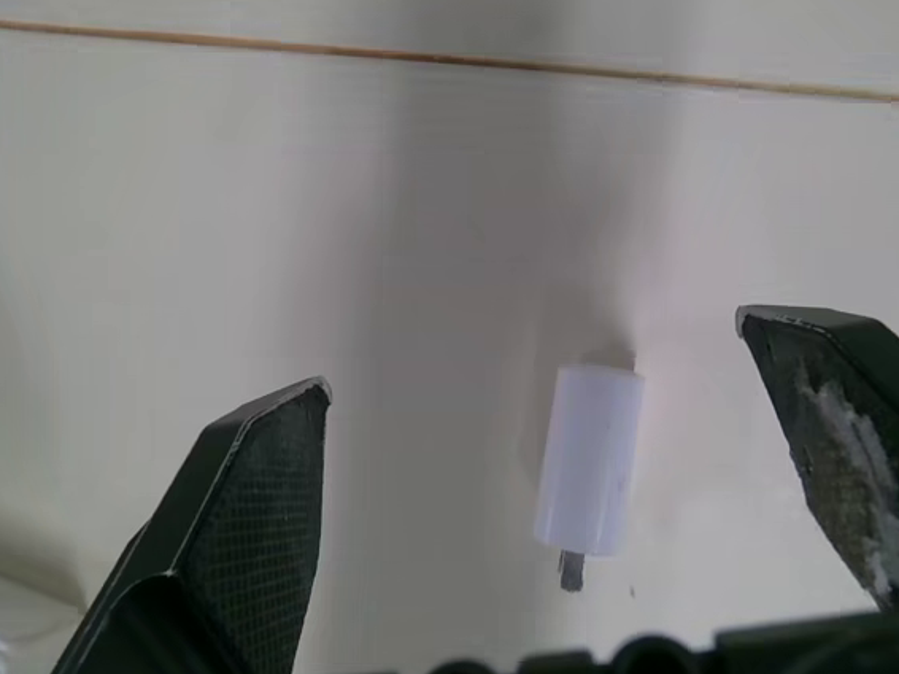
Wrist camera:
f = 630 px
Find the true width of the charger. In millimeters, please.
25
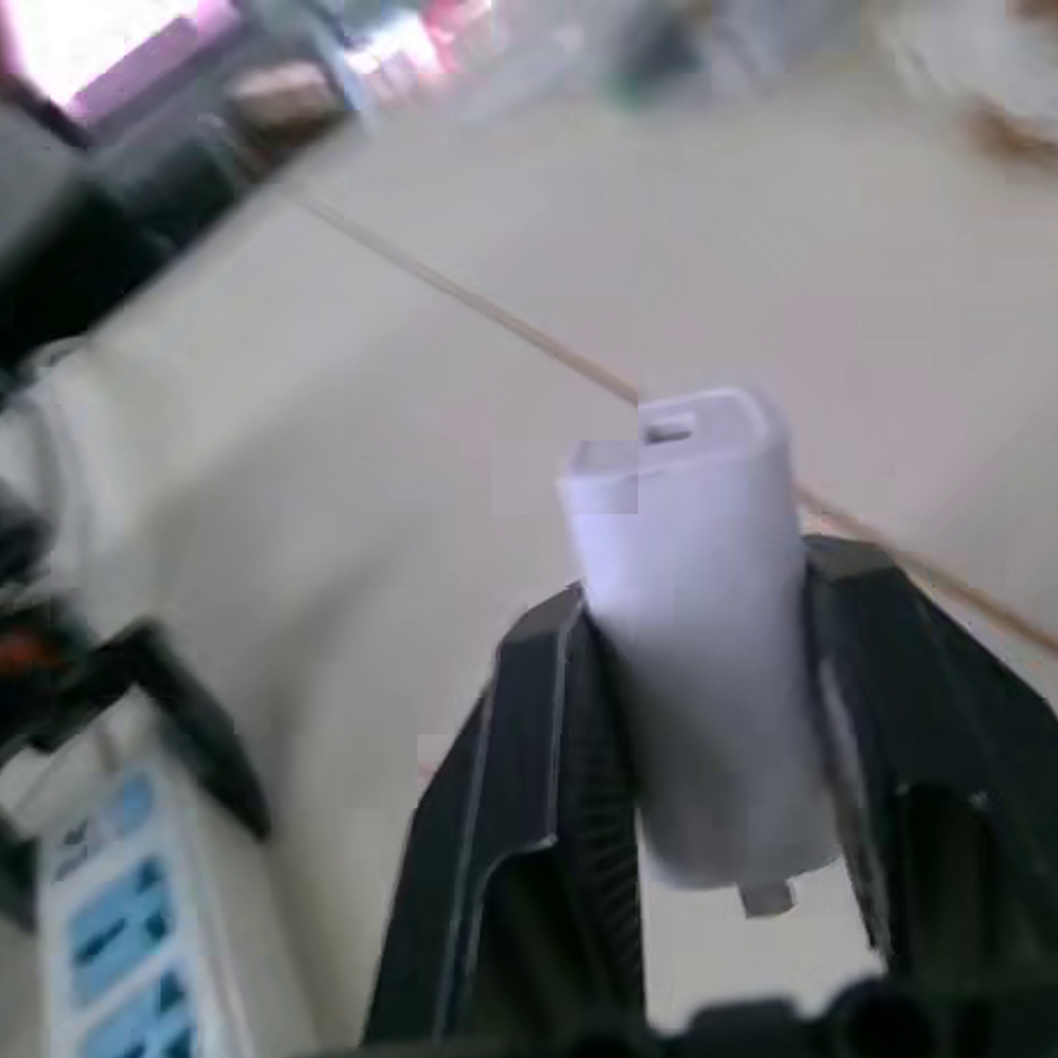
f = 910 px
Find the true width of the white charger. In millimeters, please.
18
